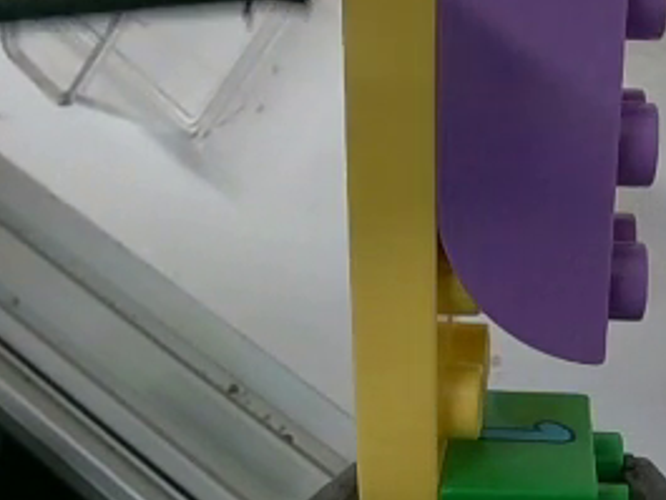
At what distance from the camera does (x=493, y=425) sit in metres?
0.134

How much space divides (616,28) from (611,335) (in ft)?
0.708

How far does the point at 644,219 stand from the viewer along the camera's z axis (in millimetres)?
302

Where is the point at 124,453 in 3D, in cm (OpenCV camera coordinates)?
(-8.0, 8.0, 40.2)

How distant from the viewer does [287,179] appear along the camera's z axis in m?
0.375

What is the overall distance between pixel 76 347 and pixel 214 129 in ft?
0.350

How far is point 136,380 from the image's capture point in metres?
0.404

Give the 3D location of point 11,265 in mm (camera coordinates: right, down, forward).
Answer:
(-131, 8, 448)

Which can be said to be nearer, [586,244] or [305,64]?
[586,244]

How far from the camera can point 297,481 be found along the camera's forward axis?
0.360 metres

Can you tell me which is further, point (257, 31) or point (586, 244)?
point (257, 31)

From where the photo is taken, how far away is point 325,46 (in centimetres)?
37.4

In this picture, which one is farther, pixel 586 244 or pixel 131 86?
pixel 131 86

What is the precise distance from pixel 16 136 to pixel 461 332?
1.174ft

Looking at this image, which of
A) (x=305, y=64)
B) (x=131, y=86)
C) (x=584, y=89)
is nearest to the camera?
(x=584, y=89)

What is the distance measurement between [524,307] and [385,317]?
0.016 meters

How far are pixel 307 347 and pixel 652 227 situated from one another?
0.428ft

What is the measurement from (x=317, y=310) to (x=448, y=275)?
24.6 centimetres

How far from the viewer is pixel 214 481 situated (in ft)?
1.241

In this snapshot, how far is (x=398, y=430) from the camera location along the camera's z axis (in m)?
0.115

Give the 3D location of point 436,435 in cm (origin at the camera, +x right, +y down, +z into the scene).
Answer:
(1.2, 2.2, 11.5)

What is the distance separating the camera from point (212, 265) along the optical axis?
38.7 centimetres

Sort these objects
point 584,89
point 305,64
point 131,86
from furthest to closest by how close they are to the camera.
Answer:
point 131,86 > point 305,64 > point 584,89
